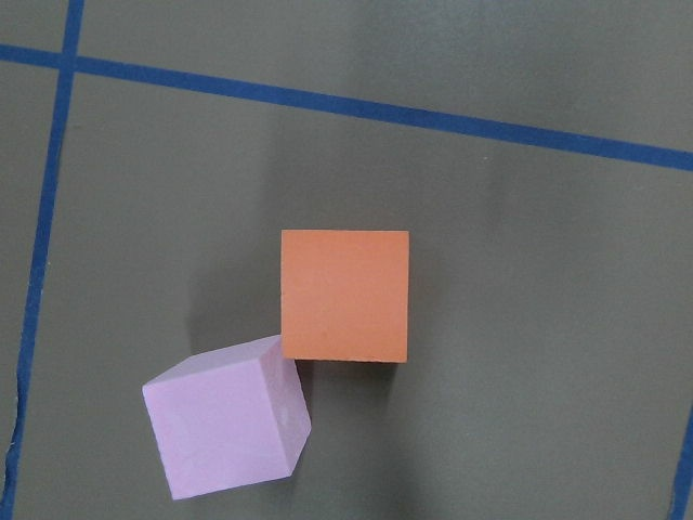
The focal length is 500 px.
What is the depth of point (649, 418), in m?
0.283
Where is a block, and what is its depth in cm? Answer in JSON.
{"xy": [227, 411], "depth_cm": 24.4}
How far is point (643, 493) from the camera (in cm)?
28.6
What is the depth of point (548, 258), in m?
0.283
